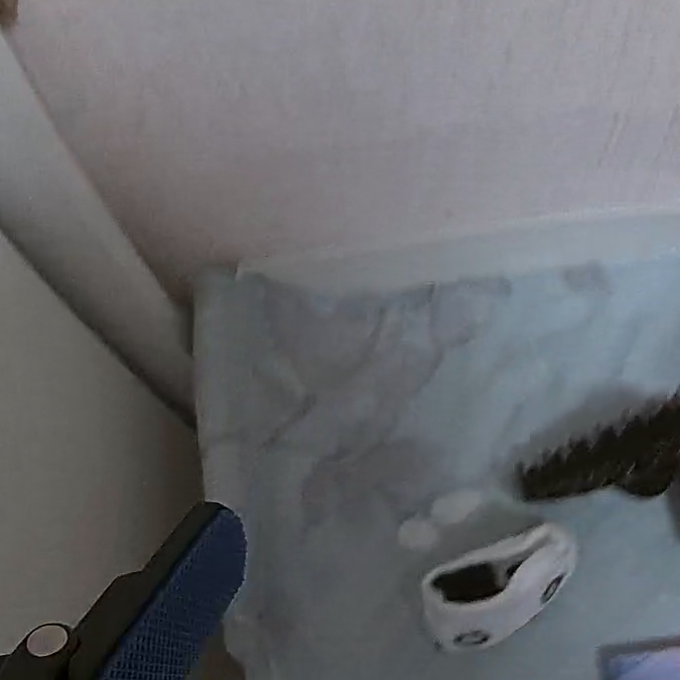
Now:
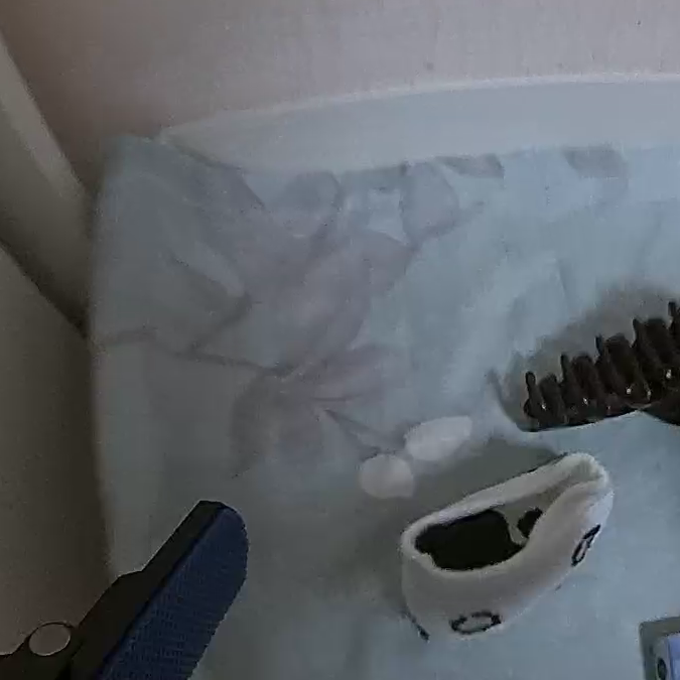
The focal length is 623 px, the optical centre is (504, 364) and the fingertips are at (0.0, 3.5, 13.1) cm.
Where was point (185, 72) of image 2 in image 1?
[254, 220]
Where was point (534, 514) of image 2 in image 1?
[515, 566]
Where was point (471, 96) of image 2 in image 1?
[482, 235]
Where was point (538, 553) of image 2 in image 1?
[515, 594]
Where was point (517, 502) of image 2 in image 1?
[503, 558]
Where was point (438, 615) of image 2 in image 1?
[447, 634]
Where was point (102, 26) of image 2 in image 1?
[187, 193]
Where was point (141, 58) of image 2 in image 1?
[218, 210]
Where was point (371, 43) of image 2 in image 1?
[400, 200]
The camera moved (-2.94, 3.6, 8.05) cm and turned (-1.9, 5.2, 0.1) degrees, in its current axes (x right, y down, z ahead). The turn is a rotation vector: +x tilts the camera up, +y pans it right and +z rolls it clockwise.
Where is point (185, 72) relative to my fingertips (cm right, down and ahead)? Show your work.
Match in image 1: (254, 220)
Lens distortion: too large to triangulate
Depth by eye ≈ 21.4 cm
Right of the camera ≈ -13.3 cm
Down from the camera ≈ -12.2 cm
From the fingertips = (right, down, depth) − fingertips = (-13.3, -12.2, 21.4) − (0.0, 3.5, 13.1) = (-13.3, -15.7, 8.3) cm
Between the fingers? no
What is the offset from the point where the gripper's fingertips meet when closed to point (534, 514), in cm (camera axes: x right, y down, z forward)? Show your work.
Match in image 1: (515, 566)
Lens distortion: small
With the camera's turn undone = (515, 566) rotated by (1.9, -5.2, -0.1) degrees = (459, 544)
Shift in x = 459 − 534 = -75 px
Pixels from centre = 459 − 504 = -45 px
Depth = (focal length × move right − pixels from centre × move ahead) / shift = (623 × (-2.94) − (-45) × 8.05) / (-75) = (-1831.62 − (-362.25)) / (-75) = -1469.37 / (-75) = 19.6 cm
Right of the camera = (x − centre x) × depth / focal length = (534 − 504) × 19.6 / 623 = 0.9 cm
Down from the camera = (y − centre y) × depth / focal length = (514 − 364) × 19.6 / 623 = 4.7 cm
From the fingertips = (right, down, depth) − fingertips = (0.9, 4.7, 19.6) − (0.0, 3.5, 13.1) = (0.9, 1.2, 6.5) cm
Between the fingers? no
